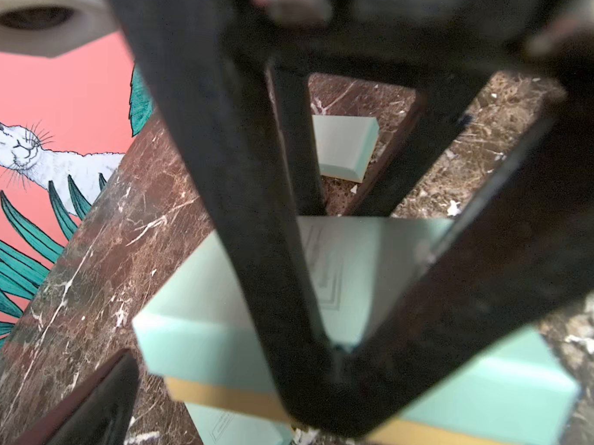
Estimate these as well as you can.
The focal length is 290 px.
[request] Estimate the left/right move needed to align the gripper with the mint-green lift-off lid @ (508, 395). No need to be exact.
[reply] right 4 cm
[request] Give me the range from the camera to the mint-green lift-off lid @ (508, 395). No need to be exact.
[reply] 5 cm
